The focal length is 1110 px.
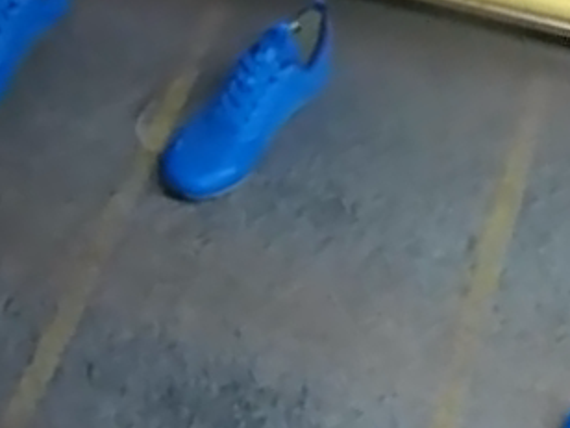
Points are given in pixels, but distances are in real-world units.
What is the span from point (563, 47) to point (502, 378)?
41.0cm

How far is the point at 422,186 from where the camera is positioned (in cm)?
107.7

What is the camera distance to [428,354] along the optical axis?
97.9 centimetres

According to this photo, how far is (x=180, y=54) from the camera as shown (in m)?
1.18

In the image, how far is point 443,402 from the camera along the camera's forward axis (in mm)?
951

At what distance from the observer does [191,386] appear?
3.116 feet

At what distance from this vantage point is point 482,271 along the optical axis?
3.362 ft

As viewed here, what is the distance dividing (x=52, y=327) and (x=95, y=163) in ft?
0.62

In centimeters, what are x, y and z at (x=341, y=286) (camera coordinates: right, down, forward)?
(5.2, 6.7, 102.0)

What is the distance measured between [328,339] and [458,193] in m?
0.20

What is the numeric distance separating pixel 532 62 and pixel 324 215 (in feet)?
0.99

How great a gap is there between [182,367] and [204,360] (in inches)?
0.81

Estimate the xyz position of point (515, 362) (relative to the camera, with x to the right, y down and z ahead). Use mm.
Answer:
(202, 130, 971)

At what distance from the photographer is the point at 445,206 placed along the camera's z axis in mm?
1065

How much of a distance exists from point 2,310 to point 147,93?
28.5 centimetres

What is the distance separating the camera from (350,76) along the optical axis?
1.13m

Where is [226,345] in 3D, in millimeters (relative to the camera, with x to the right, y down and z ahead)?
(-52, 116, 975)

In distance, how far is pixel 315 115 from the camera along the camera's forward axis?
1108mm
